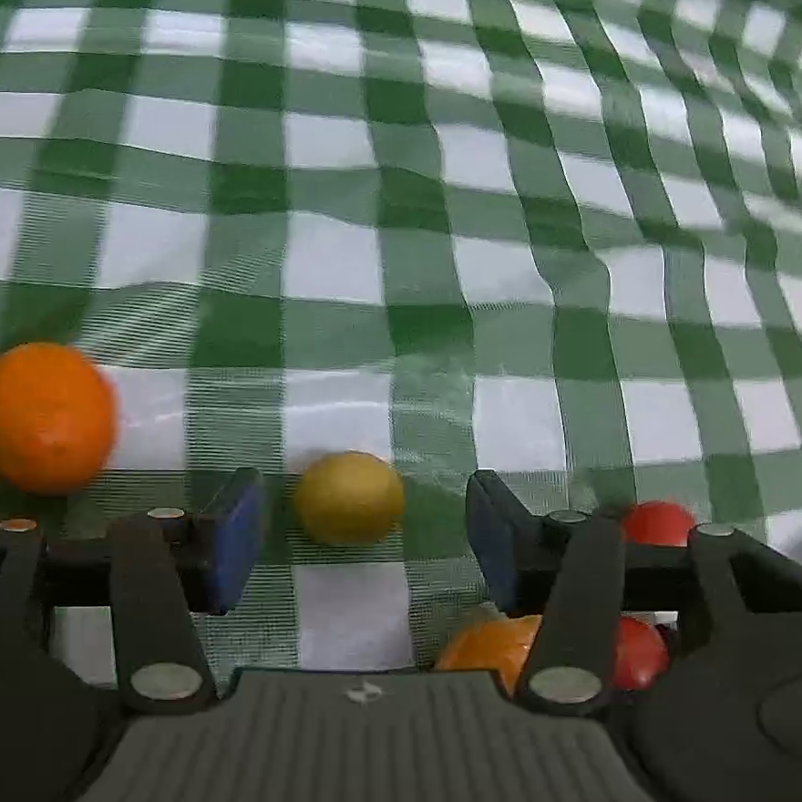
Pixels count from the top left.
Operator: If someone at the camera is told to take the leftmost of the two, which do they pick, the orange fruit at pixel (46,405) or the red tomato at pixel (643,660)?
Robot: the orange fruit
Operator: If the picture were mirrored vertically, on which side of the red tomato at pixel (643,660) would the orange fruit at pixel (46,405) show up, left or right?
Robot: left
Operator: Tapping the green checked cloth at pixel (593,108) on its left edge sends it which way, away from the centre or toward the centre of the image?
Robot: away from the centre
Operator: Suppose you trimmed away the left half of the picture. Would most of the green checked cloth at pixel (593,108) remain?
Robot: yes
